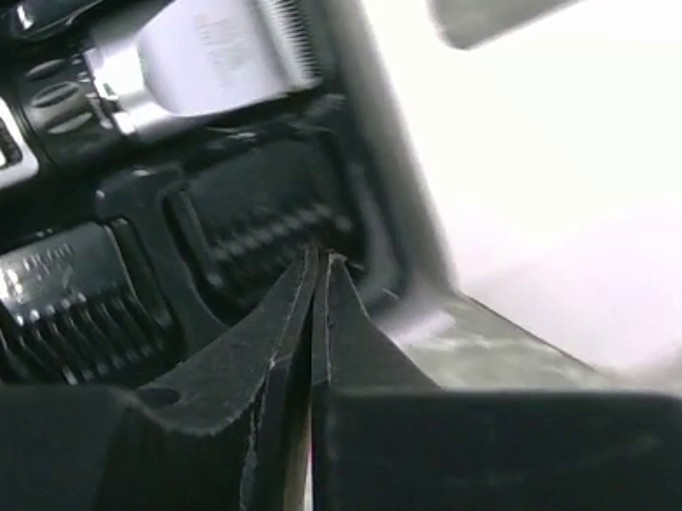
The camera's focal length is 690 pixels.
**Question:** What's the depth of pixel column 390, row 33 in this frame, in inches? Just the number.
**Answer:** 7

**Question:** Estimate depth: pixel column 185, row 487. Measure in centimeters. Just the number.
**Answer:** 5

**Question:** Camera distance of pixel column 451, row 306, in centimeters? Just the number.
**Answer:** 22

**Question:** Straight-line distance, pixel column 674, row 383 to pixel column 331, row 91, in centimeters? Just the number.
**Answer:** 24

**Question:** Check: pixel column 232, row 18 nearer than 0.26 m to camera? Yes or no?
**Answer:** yes

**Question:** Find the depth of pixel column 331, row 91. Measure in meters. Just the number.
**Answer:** 0.20

